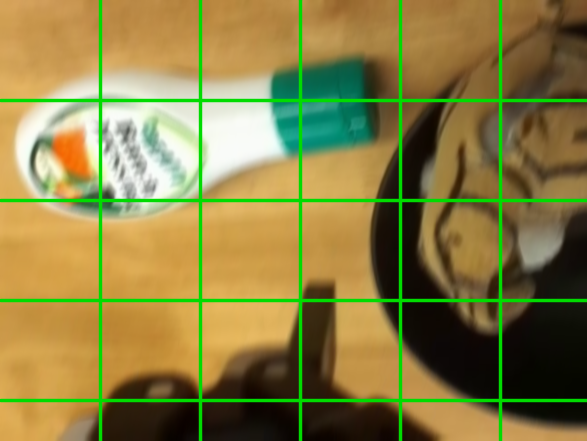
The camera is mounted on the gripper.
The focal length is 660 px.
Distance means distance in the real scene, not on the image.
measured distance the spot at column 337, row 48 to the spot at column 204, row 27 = 0.057 meters
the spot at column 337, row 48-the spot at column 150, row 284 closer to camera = the spot at column 337, row 48
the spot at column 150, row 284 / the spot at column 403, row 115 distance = 0.160 meters
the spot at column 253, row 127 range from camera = 0.265 meters
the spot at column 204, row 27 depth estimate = 0.290 meters
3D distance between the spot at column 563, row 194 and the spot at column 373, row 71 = 0.129 meters
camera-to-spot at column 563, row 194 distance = 0.174 meters
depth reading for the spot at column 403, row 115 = 0.289 meters
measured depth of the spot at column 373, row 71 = 0.283 meters
